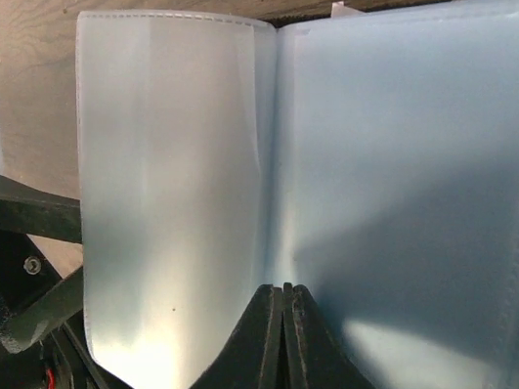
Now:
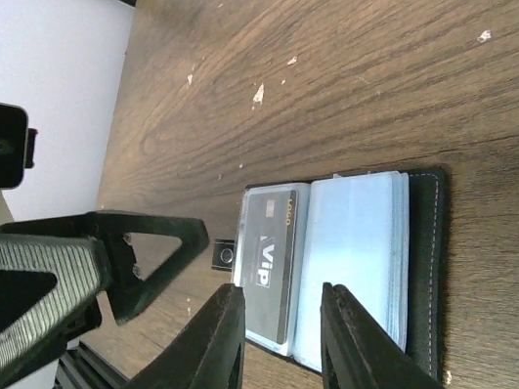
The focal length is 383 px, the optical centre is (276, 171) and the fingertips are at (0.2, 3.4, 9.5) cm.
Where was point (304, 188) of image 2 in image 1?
[265, 38]
